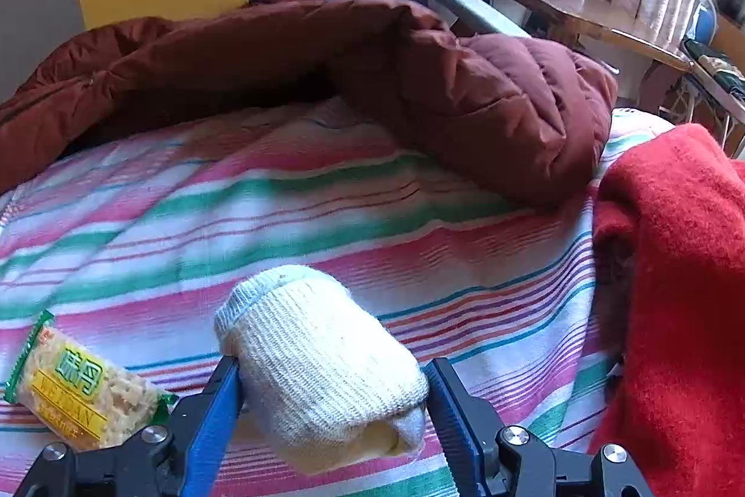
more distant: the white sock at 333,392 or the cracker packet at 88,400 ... the cracker packet
